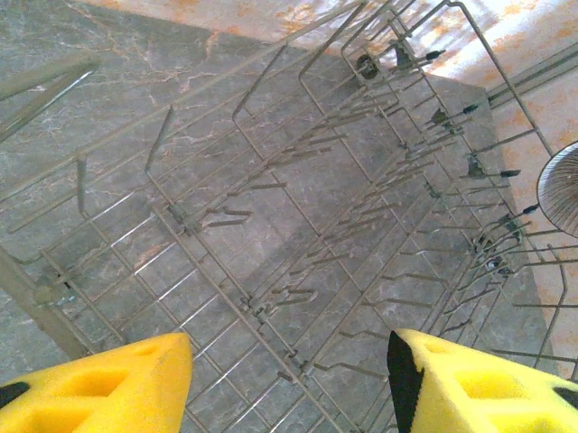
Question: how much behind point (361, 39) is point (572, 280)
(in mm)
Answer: By about 119 millimeters.

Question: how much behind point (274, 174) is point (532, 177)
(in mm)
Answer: By about 252 millimeters.

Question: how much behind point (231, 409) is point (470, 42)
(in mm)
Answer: By about 210 millimeters.

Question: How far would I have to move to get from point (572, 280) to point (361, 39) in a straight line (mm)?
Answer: I get 551 millimeters.

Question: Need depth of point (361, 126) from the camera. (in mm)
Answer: 513 millimeters from the camera.

